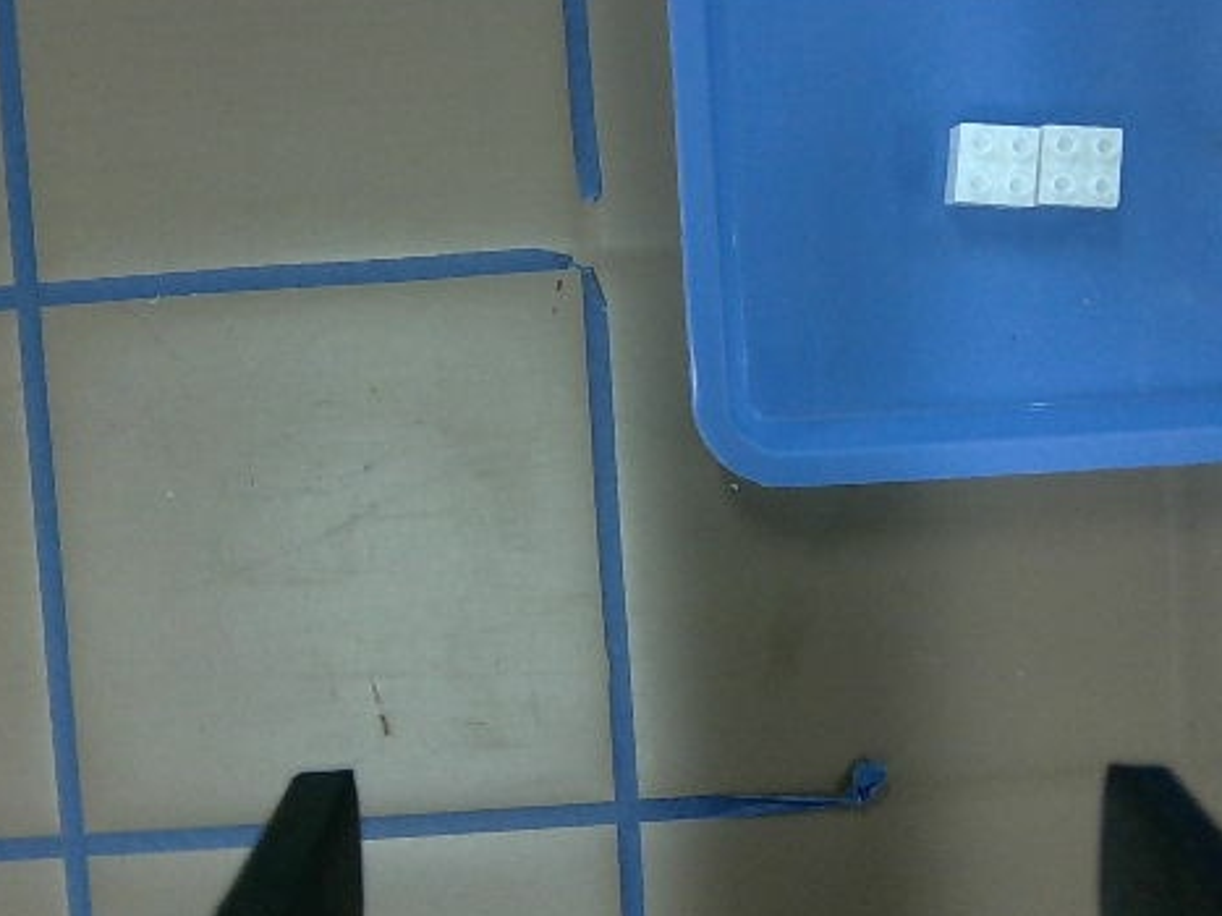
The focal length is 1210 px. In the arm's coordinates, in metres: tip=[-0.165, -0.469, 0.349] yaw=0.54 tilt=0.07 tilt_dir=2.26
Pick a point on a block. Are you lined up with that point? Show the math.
Block: at (993, 155)
Going straight down, the gripper lands at: (681, 444)
Error right in the picture ≈ 0.127 m
Error up in the picture ≈ 0.118 m
Picture right, in the arm's axes = (cos(yaw), sin(yaw)) = (cos(0.54), sin(0.54)) = (0.858, 0.514)
Picture up, in the arm's axes = (-sin(yaw), cos(yaw)) = (-0.514, 0.858)
Move = error right × picture right + error up × picture up = 0.127 × (0.858, 0.514) + 0.118 × (-0.514, 0.858) = (0.048, 0.167) m
New position = tip + move = (-0.165, -0.469) + (0.048, 0.167) = (-0.117, -0.302) m
Length of the move = √(0.048² + 0.167²) = 0.174 m
Lined up (within 0.02 m)? 0.174 ≥ 0.02, so no
